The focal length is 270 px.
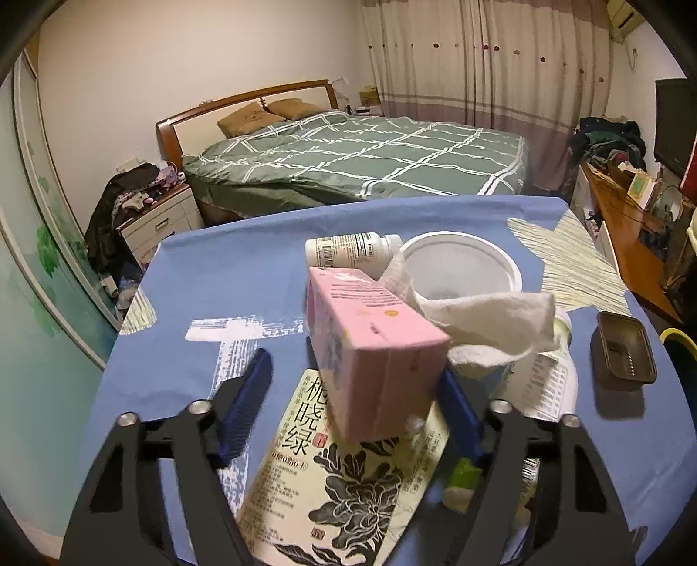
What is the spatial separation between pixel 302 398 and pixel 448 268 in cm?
14.8

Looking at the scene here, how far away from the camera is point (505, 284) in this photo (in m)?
0.170

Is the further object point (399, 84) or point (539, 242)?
point (399, 84)

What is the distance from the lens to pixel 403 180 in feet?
2.767

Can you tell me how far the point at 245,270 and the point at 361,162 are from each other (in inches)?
37.60

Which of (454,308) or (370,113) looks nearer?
(454,308)

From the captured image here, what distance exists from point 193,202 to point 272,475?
1.901m

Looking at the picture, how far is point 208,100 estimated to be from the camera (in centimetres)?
158.7

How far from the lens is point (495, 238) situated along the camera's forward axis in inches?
10.76

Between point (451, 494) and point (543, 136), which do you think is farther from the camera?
point (543, 136)

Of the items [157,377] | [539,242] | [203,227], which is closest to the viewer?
[157,377]

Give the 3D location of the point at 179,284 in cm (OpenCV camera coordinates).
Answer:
(-19.5, -0.2, 27.1)

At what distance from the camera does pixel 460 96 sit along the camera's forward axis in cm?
211.8

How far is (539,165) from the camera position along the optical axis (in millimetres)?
1975

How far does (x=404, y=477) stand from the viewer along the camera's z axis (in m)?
0.102

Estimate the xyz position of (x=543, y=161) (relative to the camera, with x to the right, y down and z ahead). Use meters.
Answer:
(1.977, -1.263, 1.928)

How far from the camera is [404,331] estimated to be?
0.307 feet

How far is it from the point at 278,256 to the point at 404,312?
0.674ft

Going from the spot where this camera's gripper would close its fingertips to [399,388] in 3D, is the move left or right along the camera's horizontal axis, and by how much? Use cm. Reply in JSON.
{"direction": "right", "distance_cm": 2.0}

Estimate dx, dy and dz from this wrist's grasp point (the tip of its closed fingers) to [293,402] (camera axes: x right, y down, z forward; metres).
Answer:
(-0.029, 0.029, 0.006)

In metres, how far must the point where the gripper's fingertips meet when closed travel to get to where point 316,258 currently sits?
0.106

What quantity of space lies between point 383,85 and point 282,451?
351.2 cm

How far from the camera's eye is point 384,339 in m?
0.089

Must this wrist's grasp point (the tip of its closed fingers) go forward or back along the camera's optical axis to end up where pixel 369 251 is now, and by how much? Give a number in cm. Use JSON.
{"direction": "forward", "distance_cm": 8.6}

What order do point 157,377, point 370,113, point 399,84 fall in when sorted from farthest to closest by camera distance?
point 370,113, point 399,84, point 157,377

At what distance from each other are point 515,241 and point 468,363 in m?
0.240

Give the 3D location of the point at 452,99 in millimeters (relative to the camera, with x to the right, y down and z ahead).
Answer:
(1147, -2023, 2193)
